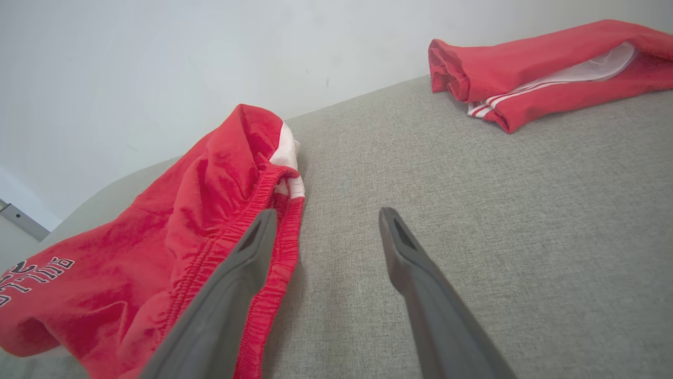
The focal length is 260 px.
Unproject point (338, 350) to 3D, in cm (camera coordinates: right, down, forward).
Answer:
(0.1, 7.7, 13.8)

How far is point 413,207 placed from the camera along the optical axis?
0.186m

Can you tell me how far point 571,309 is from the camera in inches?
4.58

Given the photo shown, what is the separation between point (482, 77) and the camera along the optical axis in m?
0.227

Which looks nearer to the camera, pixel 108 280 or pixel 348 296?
pixel 348 296

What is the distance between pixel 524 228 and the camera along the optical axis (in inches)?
5.88

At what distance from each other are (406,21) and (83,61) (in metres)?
0.723

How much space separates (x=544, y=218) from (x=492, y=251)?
3.9 cm

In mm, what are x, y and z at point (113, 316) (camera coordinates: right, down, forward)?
(-170, 82, 190)

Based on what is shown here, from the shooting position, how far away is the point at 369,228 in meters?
0.186

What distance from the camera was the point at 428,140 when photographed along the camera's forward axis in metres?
0.234

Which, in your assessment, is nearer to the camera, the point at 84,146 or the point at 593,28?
the point at 593,28

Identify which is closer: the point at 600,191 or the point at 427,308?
the point at 427,308

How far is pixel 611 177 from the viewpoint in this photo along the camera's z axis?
152 millimetres

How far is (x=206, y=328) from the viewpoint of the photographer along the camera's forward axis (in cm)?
6.2

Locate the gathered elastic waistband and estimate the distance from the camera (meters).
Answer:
(210, 253), 0.171 meters

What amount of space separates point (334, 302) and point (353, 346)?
0.028m

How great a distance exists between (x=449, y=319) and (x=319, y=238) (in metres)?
0.138
